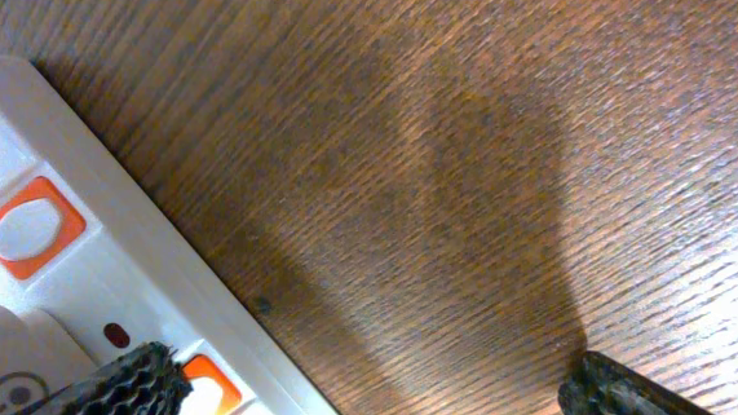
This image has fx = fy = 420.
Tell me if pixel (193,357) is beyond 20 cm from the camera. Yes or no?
No
